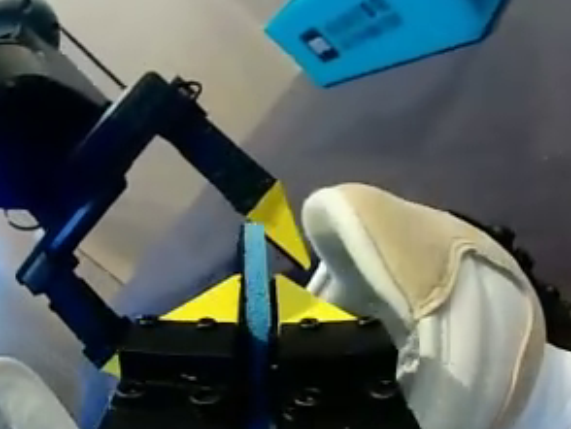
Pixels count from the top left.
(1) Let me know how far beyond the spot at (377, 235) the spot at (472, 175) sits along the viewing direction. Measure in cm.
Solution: by 14.7 cm
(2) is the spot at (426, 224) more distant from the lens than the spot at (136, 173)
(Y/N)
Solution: N.
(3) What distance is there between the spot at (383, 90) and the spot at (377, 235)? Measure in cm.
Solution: approx 39.1 cm
